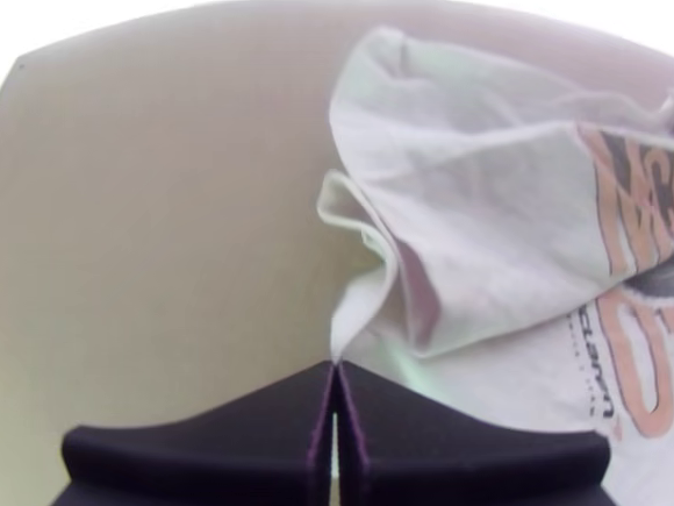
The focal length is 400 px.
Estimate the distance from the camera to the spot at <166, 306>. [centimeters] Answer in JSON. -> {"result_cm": 21.5}
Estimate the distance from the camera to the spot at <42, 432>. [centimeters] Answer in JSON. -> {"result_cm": 18.3}
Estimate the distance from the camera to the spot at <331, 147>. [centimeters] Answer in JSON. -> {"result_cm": 25.3}
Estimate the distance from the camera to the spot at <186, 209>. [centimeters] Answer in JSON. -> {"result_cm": 23.7}
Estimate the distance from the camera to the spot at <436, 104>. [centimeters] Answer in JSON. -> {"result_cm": 23.9}
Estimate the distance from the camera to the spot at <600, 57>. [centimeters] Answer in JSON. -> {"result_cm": 30.5}
